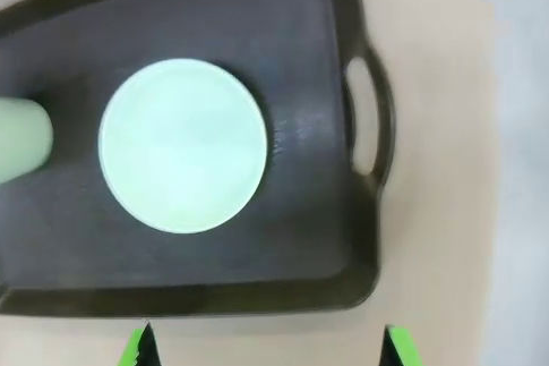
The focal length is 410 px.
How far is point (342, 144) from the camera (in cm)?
30.4
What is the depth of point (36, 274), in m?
0.365
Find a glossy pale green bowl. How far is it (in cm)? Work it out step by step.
Position in the image: (182, 135)
Endpoints: (182, 59), (182, 232)
Size in the image = 232 - 59 = 173 px
Real size ≈ 11.5 cm
Distance = focal length × real size / size in the image = 410 × 11.5 / 173 = 27.3 cm
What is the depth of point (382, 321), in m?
0.344
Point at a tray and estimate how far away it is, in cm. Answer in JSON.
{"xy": [53, 247], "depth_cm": 35.4}
